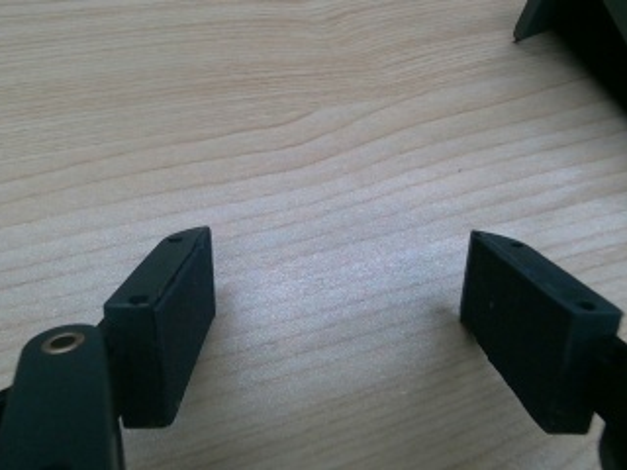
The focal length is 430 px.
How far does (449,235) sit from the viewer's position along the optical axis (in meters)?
0.125

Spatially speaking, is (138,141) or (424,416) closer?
(424,416)

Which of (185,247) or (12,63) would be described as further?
(12,63)

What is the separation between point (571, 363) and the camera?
0.066 meters

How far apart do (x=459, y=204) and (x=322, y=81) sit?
0.215 feet

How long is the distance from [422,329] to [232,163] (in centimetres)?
7.5

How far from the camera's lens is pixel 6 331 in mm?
104

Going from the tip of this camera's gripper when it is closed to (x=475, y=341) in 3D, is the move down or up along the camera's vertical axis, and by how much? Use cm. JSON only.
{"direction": "down", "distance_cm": 2.0}

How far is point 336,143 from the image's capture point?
0.139 m

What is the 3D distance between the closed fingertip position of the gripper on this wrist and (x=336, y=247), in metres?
0.008

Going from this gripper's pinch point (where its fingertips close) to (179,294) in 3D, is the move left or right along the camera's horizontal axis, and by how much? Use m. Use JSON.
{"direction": "left", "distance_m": 0.029}

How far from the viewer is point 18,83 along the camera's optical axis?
145 millimetres

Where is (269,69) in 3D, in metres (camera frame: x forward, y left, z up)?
(0.154, 0.016, 0.060)

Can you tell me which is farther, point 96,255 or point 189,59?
point 189,59

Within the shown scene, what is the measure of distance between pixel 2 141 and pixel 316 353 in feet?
0.392

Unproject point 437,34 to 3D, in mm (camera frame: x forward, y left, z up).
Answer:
(169, -49, 79)

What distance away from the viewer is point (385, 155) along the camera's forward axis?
138mm

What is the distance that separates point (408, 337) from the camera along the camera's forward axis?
0.110 m

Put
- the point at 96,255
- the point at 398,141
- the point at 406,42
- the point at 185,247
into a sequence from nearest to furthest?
1. the point at 185,247
2. the point at 96,255
3. the point at 398,141
4. the point at 406,42

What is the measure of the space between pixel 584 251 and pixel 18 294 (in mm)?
158

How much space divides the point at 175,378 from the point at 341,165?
86 mm

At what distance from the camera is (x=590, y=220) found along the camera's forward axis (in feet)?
0.430

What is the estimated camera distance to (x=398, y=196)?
0.429 feet

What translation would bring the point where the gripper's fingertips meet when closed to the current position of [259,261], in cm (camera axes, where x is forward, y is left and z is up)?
(0.4, 2.0, 0.0)

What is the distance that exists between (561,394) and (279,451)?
0.059m

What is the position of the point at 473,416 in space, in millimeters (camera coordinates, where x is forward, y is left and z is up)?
(102, -38, -43)

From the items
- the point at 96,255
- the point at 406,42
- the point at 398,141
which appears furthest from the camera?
the point at 406,42
